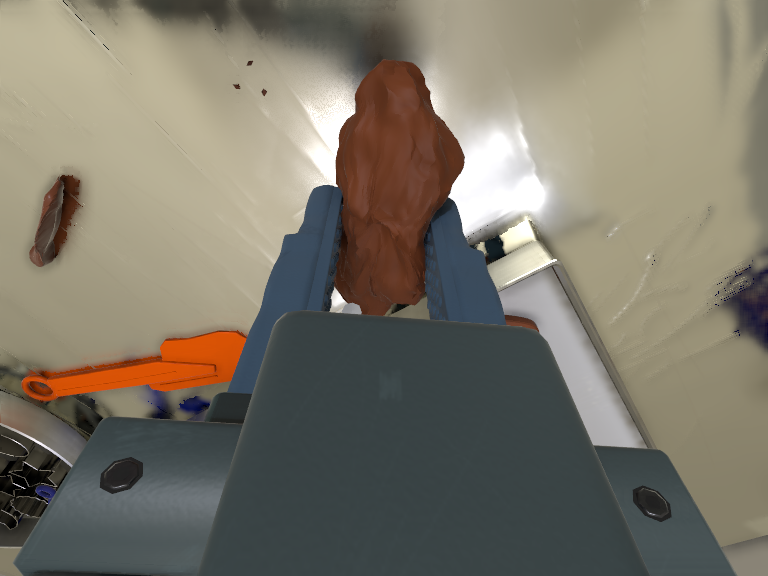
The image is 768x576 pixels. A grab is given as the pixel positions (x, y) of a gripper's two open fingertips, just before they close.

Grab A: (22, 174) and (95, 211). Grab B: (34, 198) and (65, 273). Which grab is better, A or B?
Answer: A

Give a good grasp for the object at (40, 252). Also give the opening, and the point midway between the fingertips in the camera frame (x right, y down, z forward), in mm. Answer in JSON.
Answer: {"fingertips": [[31, 216], [76, 238]], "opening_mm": 26, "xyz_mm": [-204, -37, 282]}

